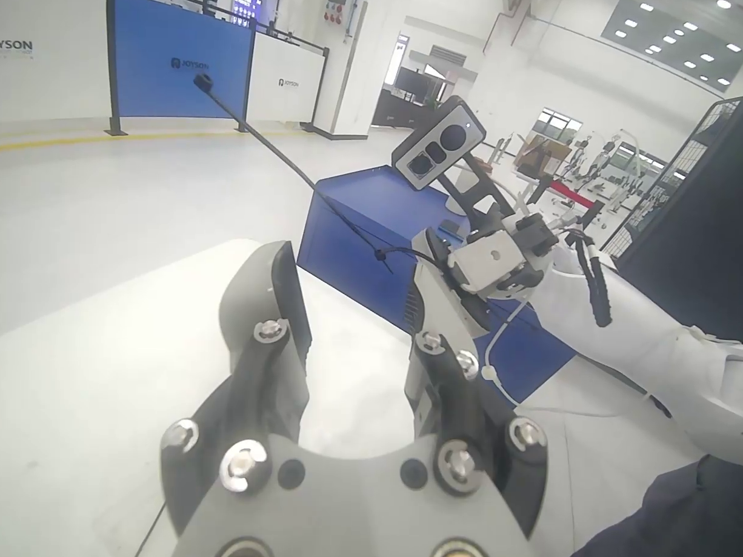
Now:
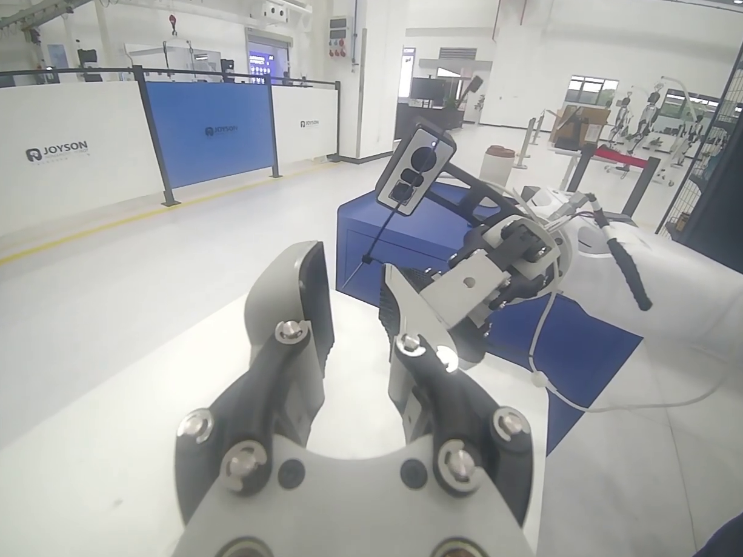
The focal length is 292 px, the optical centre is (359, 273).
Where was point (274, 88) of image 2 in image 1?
[258, 35]
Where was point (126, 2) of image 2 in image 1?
out of view
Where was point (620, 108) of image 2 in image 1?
[577, 149]
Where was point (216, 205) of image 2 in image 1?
[168, 147]
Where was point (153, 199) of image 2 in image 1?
[95, 124]
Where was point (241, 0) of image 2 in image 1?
out of view
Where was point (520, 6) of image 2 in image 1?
[515, 27]
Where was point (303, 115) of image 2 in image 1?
[283, 73]
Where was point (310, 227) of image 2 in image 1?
[274, 196]
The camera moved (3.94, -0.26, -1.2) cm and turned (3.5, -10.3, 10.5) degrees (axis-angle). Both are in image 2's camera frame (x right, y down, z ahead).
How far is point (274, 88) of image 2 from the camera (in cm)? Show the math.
Same point in image 1: (258, 35)
Lens distortion: too large to triangulate
Depth ≈ 335.4 cm
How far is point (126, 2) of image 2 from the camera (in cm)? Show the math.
Same point in image 1: out of view, so can't triangulate
Depth ≈ 358.8 cm
